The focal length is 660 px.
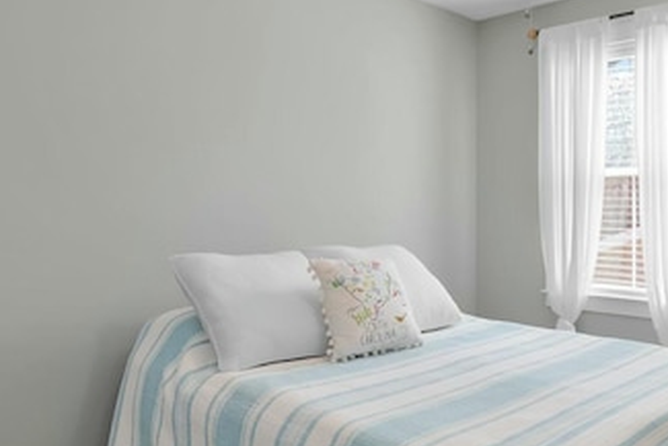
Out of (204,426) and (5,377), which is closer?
(204,426)

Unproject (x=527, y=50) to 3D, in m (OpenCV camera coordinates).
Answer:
(1.26, -1.12, 4.13)

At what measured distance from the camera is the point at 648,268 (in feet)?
11.2

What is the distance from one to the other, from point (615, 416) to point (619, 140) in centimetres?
233

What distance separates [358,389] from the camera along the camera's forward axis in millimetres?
2125

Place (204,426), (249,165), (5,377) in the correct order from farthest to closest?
1. (249,165)
2. (5,377)
3. (204,426)

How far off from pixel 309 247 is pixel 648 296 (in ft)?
6.14

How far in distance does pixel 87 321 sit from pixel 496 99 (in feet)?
9.12

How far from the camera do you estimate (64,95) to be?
9.23ft

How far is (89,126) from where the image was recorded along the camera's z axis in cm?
287

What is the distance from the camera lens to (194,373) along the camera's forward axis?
247 centimetres

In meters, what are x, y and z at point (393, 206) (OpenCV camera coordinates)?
(0.37, -0.10, 3.98)

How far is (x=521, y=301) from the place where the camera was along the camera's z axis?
13.9 ft

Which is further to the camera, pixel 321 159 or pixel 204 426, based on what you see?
pixel 321 159

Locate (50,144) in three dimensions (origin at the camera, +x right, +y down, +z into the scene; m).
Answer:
(-1.06, -0.30, 2.78)

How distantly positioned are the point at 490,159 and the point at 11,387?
295cm

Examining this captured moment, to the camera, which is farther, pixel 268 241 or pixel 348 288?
pixel 268 241

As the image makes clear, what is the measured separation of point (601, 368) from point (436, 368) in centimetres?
58

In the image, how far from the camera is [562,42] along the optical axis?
3.86 metres

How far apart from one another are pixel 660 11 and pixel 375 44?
5.31ft

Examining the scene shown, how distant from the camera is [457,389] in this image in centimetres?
209

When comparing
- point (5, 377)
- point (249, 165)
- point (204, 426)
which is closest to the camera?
point (204, 426)

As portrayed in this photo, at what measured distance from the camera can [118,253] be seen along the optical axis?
2.96 metres
